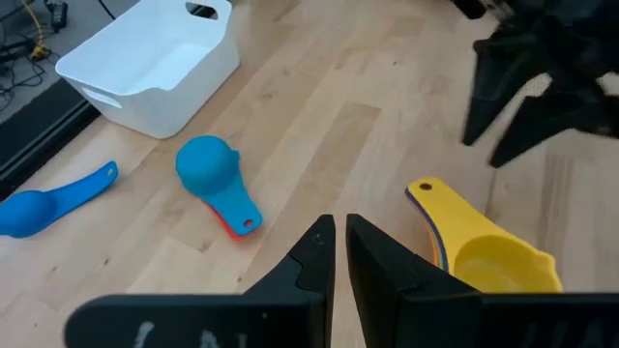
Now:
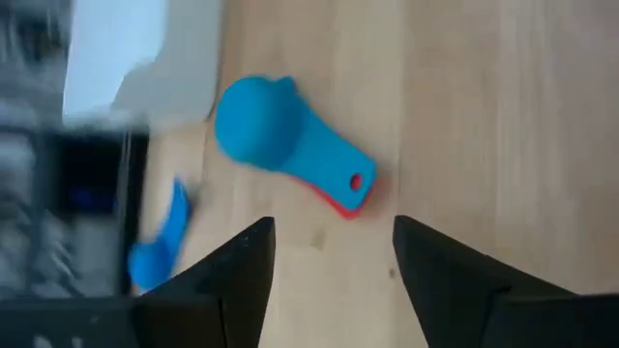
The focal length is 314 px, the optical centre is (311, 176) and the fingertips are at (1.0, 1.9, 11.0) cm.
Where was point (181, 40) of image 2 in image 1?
[187, 89]
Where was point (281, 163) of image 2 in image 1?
[206, 195]
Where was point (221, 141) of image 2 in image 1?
[178, 165]
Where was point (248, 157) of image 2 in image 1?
[191, 183]
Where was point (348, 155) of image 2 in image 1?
[250, 208]
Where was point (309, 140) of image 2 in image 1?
[229, 190]
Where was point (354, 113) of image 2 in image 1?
[262, 189]
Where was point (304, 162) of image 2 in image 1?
[220, 200]
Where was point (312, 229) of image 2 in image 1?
[204, 239]
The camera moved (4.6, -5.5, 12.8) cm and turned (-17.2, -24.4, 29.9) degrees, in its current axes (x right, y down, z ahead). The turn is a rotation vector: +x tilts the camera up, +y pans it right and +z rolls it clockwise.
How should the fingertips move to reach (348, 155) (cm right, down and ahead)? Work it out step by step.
In image 1: (250, 208)
Lens distortion: small
Corrected for the turn = (250, 208) rotated by (17.2, 24.4, -29.9) degrees = (380, 107)
Shift in y = 107 − 155 = -48 px
Pixels from centre = 107 − 176 = -69 px
Depth = (focal length × move down − pixels from centre × move ahead) ÷ shift = (314 × (-5.5) − (-69) × 12.8) ÷ (-48) = (-1727 − (-883.2)) ÷ (-48) = -843.8 ÷ (-48) = 17.6 cm
Right of the camera = (x − centre x) × depth ÷ focal length = (348 − 311) × 17.6 ÷ 314 = 2.1 cm
Down from the camera = (y − centre y) × depth ÷ focal length = (155 − 176) × 17.6 ÷ 314 = -1.2 cm
From the fingertips = (right, down, depth) − fingertips = (2.1, -1.2, 17.6) − (1.0, 1.9, 11.0) = (1.1, -3.1, 6.6) cm
Between the fingers? no
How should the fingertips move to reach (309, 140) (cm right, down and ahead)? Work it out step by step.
In image 1: (229, 190)
Lens distortion: small
Corrected for the turn = (229, 190) rotated by (17.2, 24.4, -29.9) degrees = (353, 102)
Shift in x = 353 − 309 = 44 px
Pixels from centre = 353 − 311 = 42 px
Depth = (focal length × move right − pixels from centre × move ahead) ÷ shift = (314 × 4.6 − 42 × 12.8) ÷ 44 = (1444.4 − 537.6) ÷ 44 = 906.8 ÷ 44 = 20.6 cm
Right of the camera = (x − centre x) × depth ÷ focal length = (309 − 311) × 20.6 ÷ 314 = -0.1 cm
Down from the camera = (y − centre y) × depth ÷ focal length = (140 − 176) × 20.6 ÷ 314 = -2.4 cm
From the fingertips = (right, down, depth) − fingertips = (-0.1, -2.4, 20.6) − (1.0, 1.9, 11.0) = (-1.1, -4.3, 9.6) cm
Between the fingers? no
